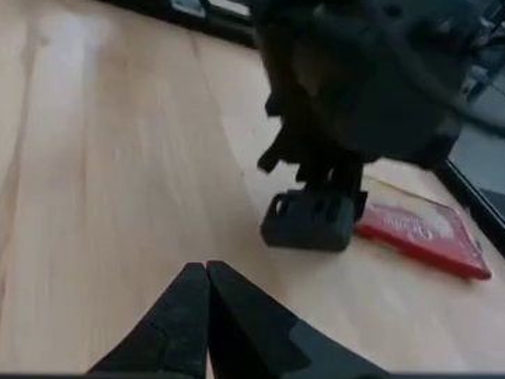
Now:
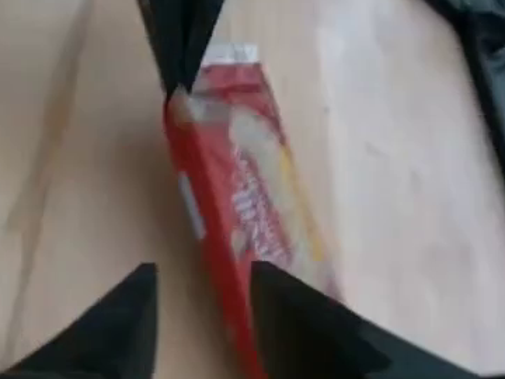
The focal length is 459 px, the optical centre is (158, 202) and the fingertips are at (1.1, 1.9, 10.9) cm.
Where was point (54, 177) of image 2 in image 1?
[8, 270]
